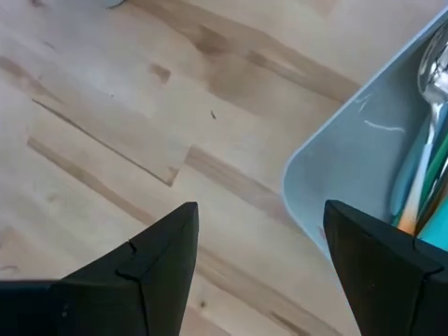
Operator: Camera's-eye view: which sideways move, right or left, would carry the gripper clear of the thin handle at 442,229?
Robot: Left.
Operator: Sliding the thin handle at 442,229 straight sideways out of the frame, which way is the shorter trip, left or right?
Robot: Right.
